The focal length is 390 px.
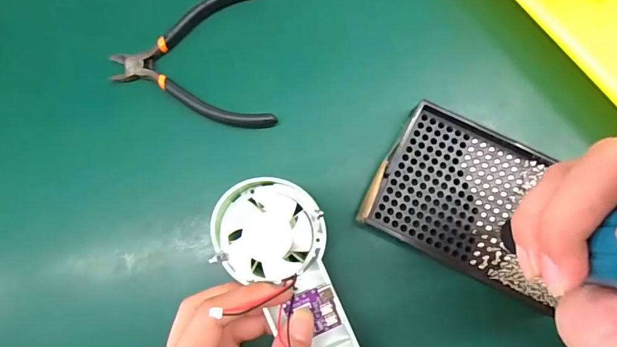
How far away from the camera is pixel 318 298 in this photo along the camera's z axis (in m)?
0.226

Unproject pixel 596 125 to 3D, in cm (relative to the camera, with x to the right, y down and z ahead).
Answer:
(19.2, -3.2, 25.9)

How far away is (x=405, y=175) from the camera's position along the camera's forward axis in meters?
0.254

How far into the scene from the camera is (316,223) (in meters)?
0.227

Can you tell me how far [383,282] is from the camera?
25.2 centimetres

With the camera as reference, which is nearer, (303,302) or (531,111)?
(303,302)

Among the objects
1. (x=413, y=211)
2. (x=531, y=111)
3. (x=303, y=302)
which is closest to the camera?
(x=303, y=302)

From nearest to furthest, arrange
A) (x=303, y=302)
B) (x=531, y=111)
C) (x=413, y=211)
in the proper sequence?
1. (x=303, y=302)
2. (x=413, y=211)
3. (x=531, y=111)

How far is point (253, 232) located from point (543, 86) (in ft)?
0.736

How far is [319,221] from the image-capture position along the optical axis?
0.747ft

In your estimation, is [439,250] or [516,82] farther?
[516,82]

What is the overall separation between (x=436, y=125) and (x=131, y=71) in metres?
0.212

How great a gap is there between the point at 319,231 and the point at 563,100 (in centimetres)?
19.3

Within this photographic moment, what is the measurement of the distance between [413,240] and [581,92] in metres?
0.152

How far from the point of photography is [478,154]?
0.834 ft

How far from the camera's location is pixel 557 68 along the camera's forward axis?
0.266 meters

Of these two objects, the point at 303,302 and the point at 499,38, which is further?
the point at 499,38

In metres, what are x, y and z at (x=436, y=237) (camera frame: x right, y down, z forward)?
(0.082, 0.041, 0.248)

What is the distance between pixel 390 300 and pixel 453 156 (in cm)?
10.3

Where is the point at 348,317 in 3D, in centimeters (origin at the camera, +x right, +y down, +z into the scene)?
(2.4, 8.5, 22.8)

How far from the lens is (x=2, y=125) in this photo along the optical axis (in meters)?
0.292

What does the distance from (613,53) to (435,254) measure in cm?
19.5

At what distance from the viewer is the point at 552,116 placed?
0.896ft
